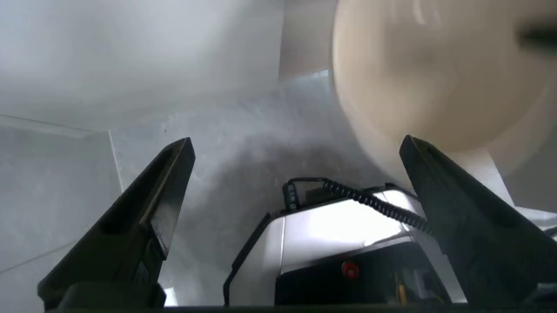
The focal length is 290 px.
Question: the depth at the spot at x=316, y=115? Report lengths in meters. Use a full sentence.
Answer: The spot at x=316, y=115 lies at roughly 0.708 meters from the camera.

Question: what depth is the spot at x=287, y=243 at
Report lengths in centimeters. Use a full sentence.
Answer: The estimated depth of the spot at x=287, y=243 from the camera is 47.6 centimeters.

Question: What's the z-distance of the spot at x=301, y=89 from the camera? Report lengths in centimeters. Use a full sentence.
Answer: From the viewpoint of this photo, the spot at x=301, y=89 is 70.6 centimeters away.

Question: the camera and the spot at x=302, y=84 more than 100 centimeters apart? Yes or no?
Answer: no

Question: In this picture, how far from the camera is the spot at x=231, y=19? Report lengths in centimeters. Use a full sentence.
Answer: The range from the camera to the spot at x=231, y=19 is 29.7 centimeters.

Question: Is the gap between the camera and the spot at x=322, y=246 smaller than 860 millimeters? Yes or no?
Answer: yes

